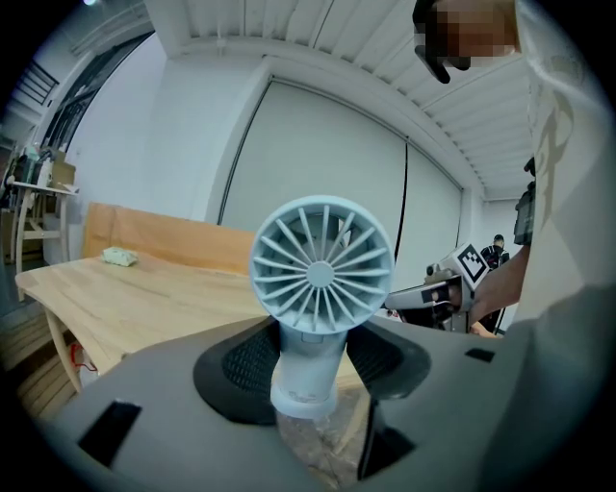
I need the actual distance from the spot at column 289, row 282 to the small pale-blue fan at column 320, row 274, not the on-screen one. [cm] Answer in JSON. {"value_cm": 2.2}
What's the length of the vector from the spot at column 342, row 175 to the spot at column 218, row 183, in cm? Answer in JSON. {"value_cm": 102.5}
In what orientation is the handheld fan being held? Upright, with its head at the top
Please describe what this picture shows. A wide-angle view from a gripper shows a pale-blue handheld fan held between its dark jaws, with a wooden table, white walls and a person at the right-hand side.
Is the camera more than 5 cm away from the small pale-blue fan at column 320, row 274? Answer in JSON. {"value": true}
